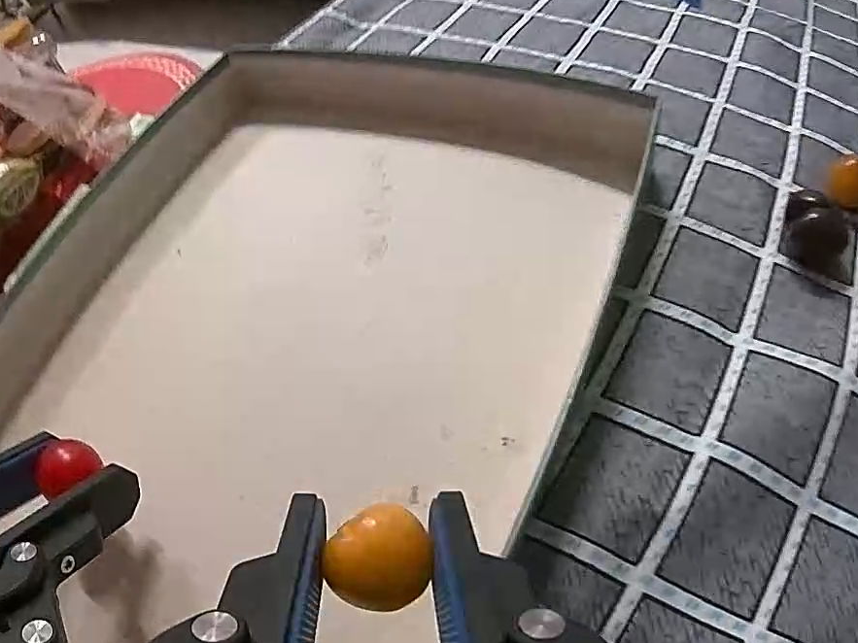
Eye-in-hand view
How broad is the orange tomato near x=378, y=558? approximately 0.9 inches
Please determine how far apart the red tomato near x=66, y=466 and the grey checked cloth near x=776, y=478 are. approximately 8.2 inches
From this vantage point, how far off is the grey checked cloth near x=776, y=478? approximately 5.7 inches
